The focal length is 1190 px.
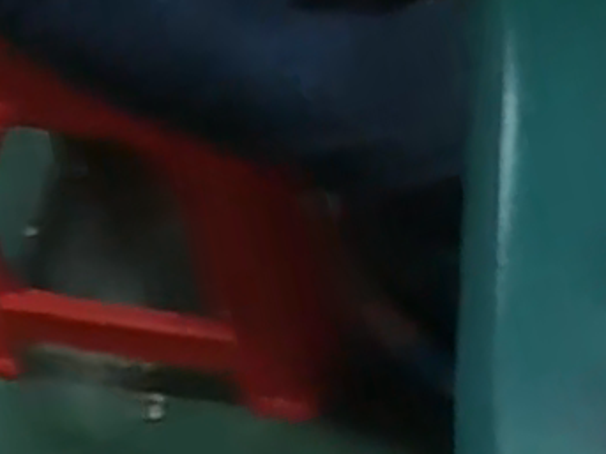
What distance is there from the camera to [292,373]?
48.23 inches

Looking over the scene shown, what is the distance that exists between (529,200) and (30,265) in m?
0.941

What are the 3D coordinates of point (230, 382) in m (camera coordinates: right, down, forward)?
(-0.074, 0.161, 1.241)

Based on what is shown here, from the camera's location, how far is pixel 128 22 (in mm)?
714

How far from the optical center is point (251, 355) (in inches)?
48.62

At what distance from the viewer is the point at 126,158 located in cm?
130.2

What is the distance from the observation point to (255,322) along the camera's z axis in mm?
1231

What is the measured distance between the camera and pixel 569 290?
1.575 ft

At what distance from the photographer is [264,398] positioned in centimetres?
123.4

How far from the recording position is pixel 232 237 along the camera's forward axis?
123.6cm

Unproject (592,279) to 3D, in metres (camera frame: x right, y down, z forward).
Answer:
(0.119, 0.022, 0.481)

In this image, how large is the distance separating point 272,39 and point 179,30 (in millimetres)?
57

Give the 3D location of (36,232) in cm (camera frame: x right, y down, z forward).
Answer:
(-29.5, 0.7, 136.4)

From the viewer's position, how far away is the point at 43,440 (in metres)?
1.248
